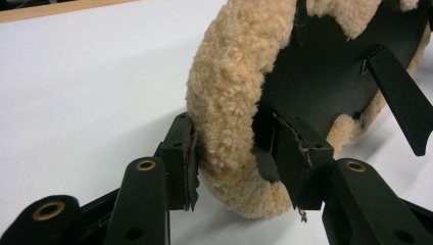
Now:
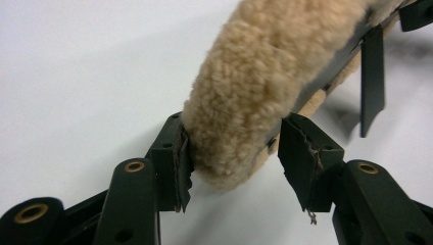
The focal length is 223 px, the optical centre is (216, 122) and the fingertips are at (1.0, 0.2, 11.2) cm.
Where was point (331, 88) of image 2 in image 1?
[366, 119]
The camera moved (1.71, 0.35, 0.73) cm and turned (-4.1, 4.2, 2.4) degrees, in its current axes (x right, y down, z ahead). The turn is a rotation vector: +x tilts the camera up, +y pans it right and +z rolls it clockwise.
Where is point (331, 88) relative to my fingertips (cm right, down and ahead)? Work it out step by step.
Match in image 1: (366, 119)
Lens distortion: small, but the parallax is too slight for a reliable depth
Estimated depth ≈ 18.6 cm
Right of the camera = (x − centre x) × depth / focal length = (331 − 216) × 18.6 / 223 = 9.6 cm
Down from the camera = (y − centre y) × depth / focal length = (88 − 122) × 18.6 / 223 = -2.8 cm
Offset = (right, down, depth) − fingertips = (9.6, -2.8, 18.6) − (1.0, 0.2, 11.2) = (8.6, -3.0, 7.4) cm
Between the fingers? no
